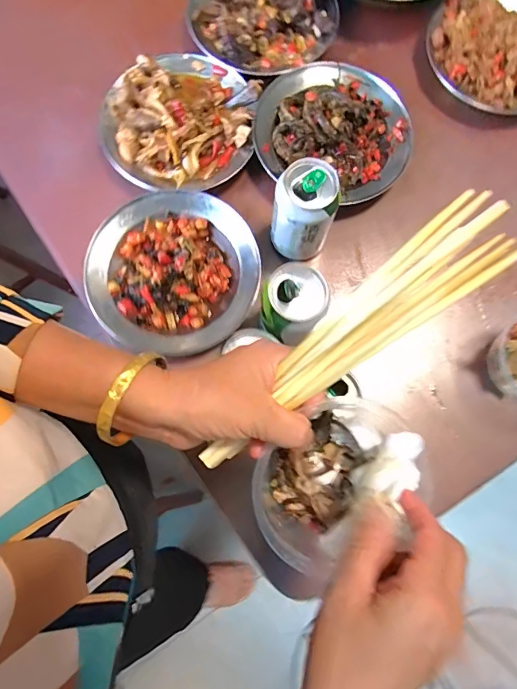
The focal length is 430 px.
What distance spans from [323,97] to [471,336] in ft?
1.091

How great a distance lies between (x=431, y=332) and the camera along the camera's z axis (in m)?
0.490

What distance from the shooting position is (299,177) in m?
0.414

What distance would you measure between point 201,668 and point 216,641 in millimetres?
70

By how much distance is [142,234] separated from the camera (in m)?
0.498

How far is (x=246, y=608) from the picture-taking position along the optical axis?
1221 millimetres

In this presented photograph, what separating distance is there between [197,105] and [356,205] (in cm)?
23.0

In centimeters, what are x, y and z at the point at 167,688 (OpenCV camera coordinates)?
(-24.1, 91.1, 113.3)

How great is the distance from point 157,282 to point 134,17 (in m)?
0.508

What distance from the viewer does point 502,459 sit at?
0.476 metres

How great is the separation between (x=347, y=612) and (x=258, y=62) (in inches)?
23.55

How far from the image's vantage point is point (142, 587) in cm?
36.2

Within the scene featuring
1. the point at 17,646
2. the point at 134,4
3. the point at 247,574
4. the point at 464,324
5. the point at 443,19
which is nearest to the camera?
the point at 17,646

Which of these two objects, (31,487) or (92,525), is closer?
(31,487)

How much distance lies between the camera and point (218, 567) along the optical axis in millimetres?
1117

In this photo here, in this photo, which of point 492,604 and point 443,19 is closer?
point 443,19

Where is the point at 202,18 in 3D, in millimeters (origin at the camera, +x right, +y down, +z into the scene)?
(-72, -417, 547)

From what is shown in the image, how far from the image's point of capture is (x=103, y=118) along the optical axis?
0.515m

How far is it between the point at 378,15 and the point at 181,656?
4.887ft

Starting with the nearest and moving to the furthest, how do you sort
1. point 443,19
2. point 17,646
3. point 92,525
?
1. point 17,646
2. point 92,525
3. point 443,19

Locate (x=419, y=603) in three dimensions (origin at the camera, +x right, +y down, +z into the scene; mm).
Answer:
(79, 127, 210)

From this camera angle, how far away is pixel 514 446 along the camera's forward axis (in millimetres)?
479

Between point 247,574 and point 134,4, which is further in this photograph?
point 247,574
